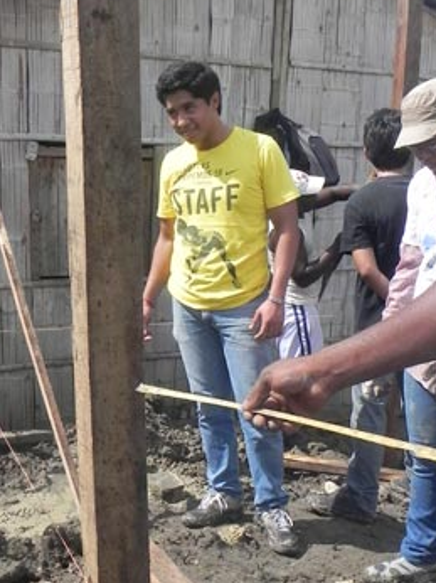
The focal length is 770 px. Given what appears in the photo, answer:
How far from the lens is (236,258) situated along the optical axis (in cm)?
353

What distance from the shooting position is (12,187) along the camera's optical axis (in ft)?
19.4

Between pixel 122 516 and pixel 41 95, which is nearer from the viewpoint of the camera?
pixel 122 516

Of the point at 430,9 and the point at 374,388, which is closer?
the point at 374,388

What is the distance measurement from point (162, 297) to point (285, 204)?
10.7 feet

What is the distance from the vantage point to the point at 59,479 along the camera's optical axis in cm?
535

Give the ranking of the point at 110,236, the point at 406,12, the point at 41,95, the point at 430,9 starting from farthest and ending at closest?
1. the point at 430,9
2. the point at 41,95
3. the point at 406,12
4. the point at 110,236

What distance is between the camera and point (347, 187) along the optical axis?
4.77m

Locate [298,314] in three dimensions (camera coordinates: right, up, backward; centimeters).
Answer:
(47, -13, -439)

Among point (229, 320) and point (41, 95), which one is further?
point (41, 95)

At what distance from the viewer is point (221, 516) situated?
3.96m

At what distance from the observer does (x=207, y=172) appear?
352cm

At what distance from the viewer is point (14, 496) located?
499cm

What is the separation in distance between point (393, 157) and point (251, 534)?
6.63 feet

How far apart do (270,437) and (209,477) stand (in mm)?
531

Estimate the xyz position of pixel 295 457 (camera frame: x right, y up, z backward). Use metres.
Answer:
(0.52, -1.11, -5.13)

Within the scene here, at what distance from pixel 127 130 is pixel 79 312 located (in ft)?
1.47

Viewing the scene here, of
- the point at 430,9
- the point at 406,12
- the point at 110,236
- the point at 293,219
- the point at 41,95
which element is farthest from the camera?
the point at 430,9

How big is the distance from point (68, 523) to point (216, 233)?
1.86 meters

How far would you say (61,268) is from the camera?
6.26 m

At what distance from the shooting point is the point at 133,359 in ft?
6.33

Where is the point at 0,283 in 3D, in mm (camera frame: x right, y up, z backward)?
(-1655, 61, -5981)

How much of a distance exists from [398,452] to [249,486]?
3.38ft
